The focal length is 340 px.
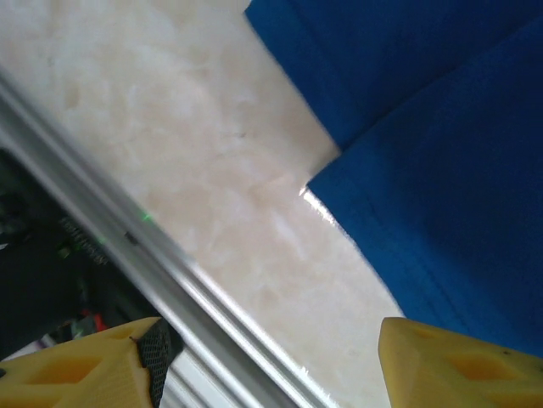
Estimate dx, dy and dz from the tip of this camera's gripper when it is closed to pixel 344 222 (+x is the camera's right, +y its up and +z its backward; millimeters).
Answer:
(30, 29, -46)

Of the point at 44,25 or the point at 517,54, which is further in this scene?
the point at 44,25

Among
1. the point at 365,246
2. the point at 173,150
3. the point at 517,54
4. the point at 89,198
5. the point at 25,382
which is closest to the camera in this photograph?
the point at 25,382

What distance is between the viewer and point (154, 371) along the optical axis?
8.5 cm

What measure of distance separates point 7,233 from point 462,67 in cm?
30.4

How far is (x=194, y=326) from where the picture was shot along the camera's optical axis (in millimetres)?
207

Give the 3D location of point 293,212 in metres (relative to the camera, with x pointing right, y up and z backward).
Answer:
(0.010, -0.002, -0.153)

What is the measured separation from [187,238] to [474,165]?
0.465 feet

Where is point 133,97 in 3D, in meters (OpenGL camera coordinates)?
(-0.072, 0.058, -0.174)

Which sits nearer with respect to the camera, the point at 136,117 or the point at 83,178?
the point at 136,117

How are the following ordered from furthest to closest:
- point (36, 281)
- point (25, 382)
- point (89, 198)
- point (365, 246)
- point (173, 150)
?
point (89, 198) > point (36, 281) > point (173, 150) > point (365, 246) > point (25, 382)

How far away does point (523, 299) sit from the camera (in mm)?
118

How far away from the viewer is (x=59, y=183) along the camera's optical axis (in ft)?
0.74

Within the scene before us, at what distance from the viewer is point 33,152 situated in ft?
0.75

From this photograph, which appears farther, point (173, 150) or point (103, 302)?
point (103, 302)

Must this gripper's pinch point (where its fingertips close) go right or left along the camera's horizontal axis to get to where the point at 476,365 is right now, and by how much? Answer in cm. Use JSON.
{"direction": "right", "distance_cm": 4.3}

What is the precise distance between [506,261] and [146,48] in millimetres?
179

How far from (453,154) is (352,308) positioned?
0.08 m

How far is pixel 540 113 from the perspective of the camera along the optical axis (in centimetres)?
10.2

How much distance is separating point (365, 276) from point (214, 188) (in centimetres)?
8.4

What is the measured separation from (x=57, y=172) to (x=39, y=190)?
21 millimetres

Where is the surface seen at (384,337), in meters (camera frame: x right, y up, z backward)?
(0.030, -0.035, -0.089)

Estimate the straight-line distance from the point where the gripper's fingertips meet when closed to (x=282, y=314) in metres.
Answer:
0.08

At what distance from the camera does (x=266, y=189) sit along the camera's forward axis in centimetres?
15.5

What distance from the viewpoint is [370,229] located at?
0.14 meters

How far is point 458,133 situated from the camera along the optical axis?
11.3cm

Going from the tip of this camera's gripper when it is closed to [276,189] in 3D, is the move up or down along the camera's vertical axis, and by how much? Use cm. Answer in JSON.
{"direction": "up", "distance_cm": 4.4}
